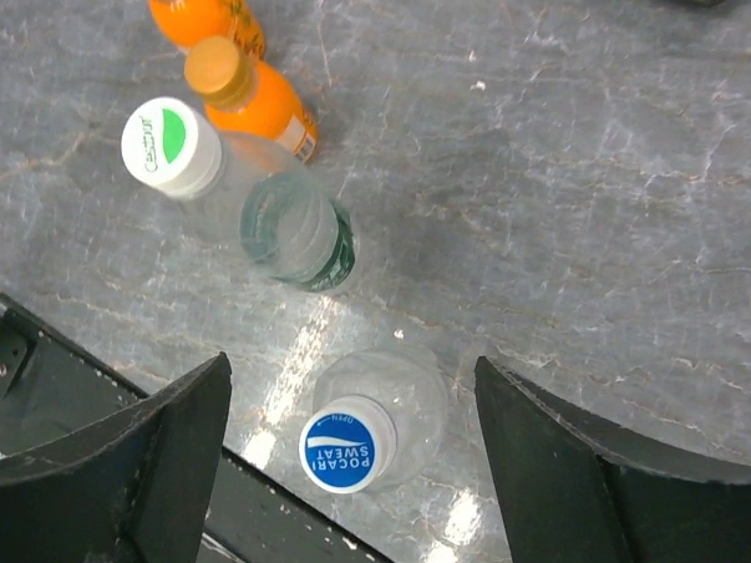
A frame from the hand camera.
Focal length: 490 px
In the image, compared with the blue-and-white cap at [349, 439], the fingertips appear higher.
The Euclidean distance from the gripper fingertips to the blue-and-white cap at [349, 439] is 0.03 m.
